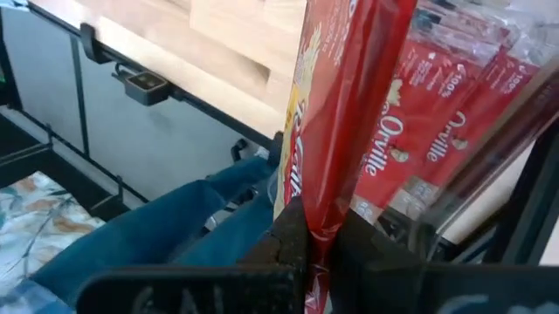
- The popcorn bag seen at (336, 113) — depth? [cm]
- 6.9 centimeters
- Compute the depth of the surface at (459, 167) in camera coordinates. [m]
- 0.292 meters
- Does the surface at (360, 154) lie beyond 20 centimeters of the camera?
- no
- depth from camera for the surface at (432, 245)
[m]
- 0.336 meters
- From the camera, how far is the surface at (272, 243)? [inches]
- 2.7 inches
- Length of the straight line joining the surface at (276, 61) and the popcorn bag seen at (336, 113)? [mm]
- 299 millimeters
